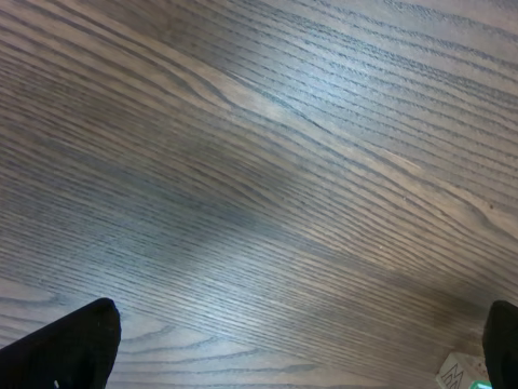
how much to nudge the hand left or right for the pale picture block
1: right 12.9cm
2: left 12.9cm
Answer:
1
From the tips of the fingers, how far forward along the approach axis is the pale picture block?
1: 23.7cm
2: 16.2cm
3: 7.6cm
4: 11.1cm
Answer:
4
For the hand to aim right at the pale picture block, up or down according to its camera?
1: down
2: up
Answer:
1
